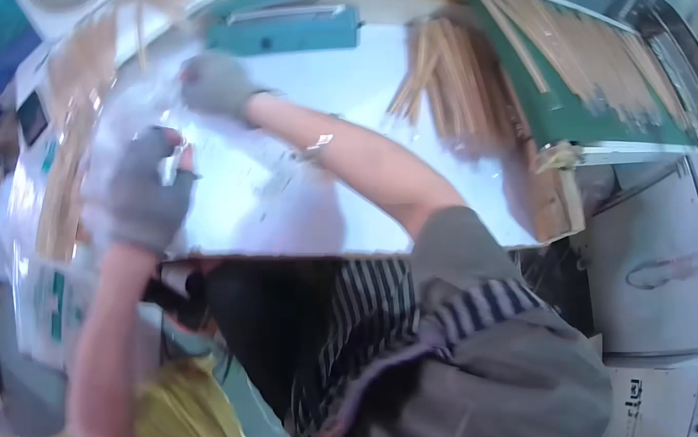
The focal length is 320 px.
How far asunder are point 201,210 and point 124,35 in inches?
15.47

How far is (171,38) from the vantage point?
0.455 metres

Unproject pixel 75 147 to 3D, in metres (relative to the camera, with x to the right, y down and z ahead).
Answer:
(-0.472, -0.109, 0.383)

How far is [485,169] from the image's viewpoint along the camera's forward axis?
1.655 ft

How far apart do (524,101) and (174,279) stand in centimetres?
78.1

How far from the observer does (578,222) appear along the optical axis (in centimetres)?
40.3

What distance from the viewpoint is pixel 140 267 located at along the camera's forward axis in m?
0.210

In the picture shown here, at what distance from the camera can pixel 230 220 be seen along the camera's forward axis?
0.465m

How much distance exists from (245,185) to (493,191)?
415 millimetres

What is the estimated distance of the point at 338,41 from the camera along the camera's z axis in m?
0.542

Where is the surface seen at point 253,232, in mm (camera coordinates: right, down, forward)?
(-142, 22, 461)

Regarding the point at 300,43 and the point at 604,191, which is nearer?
the point at 300,43

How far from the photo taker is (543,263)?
2.932 feet

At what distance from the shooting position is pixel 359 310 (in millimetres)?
486

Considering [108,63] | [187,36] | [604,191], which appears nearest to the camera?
[108,63]

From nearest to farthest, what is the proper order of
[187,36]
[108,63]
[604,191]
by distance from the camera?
[108,63], [187,36], [604,191]

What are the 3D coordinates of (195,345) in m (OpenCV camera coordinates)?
(-0.440, 0.384, 0.798)

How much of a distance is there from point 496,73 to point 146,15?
71.8 centimetres

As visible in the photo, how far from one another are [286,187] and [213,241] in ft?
0.469

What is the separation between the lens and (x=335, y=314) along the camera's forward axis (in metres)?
0.496

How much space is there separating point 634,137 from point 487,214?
0.336 metres
